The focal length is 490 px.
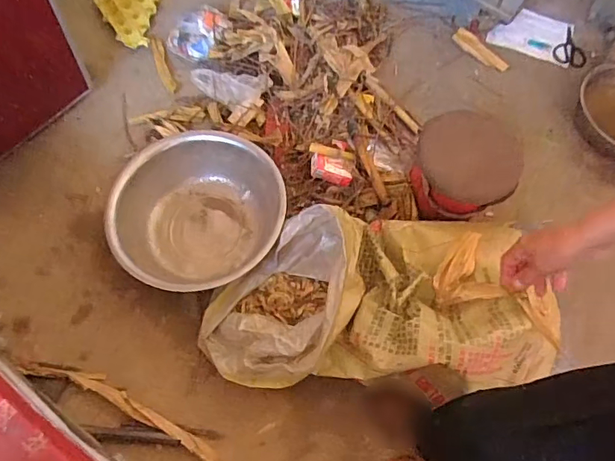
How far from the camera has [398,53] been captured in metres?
1.543

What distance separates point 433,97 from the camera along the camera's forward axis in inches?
57.27

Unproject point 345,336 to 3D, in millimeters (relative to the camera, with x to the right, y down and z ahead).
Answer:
(82, 228, 1044)

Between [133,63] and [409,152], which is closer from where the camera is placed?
[409,152]

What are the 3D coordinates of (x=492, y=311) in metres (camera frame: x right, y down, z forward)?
(0.375, 0.164, 0.998)

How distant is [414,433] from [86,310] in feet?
2.551

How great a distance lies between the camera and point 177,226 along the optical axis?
46.25 inches

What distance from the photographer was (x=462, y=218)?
1.186 m

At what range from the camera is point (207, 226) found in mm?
1192

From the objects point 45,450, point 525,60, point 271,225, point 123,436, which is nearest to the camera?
point 45,450

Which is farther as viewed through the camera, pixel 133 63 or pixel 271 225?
pixel 133 63

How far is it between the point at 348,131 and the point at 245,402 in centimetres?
74.3

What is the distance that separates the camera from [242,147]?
1.204 metres

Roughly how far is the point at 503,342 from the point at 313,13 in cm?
119.4

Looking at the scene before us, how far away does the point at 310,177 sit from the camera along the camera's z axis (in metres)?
1.281

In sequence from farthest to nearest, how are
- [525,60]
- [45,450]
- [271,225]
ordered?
[525,60]
[271,225]
[45,450]

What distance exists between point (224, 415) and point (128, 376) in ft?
0.738

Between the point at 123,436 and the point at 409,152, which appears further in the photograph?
the point at 409,152

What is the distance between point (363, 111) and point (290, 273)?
1.746 ft

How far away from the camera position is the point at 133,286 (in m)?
1.136

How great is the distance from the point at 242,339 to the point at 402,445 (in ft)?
1.319

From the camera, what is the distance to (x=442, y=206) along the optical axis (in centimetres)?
116.6

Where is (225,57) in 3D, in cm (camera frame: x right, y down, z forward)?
(-24.3, -51.5, 143.7)
